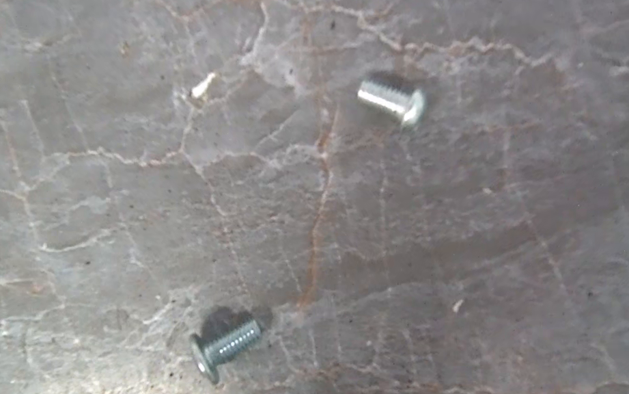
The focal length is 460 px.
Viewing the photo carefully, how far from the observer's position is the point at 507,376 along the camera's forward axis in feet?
0.344

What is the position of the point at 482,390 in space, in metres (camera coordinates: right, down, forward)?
(0.039, 0.042, 0.105)

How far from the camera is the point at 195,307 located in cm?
10.6

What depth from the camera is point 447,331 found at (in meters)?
0.105

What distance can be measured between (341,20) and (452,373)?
7.8 centimetres

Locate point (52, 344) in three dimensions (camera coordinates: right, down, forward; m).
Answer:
(-0.066, 0.034, 0.107)

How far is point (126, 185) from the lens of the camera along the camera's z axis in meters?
0.107

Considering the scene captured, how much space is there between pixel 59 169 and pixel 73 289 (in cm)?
2.7

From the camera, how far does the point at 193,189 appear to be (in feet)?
0.348

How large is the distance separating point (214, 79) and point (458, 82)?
0.054 m

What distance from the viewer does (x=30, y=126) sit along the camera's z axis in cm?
10.7

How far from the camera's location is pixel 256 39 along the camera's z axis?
0.106 metres

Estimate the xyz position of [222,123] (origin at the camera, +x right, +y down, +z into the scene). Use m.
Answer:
(-0.021, -0.015, 0.106)

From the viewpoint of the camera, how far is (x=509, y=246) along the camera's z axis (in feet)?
0.343

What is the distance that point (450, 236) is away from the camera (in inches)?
4.13

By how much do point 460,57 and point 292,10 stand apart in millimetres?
37

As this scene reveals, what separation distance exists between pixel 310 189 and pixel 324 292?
0.073 feet

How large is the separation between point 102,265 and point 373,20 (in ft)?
0.267
